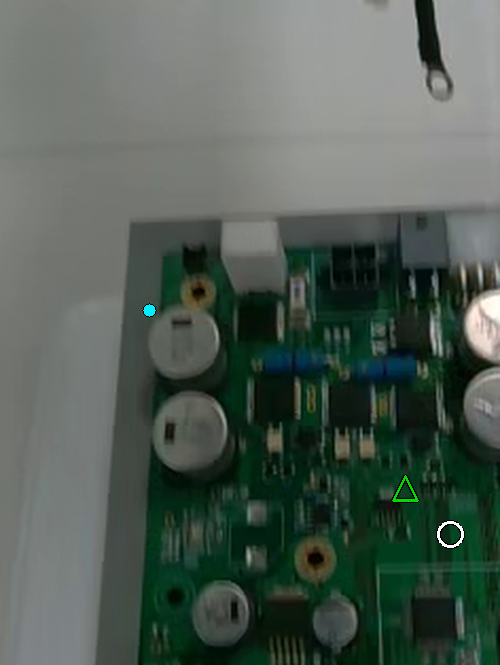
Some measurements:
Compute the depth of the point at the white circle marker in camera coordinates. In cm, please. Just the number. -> 19.4
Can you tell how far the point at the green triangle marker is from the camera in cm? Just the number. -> 19.9
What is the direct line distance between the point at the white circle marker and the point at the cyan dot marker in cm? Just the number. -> 9.3
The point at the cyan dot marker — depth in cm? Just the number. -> 21.9
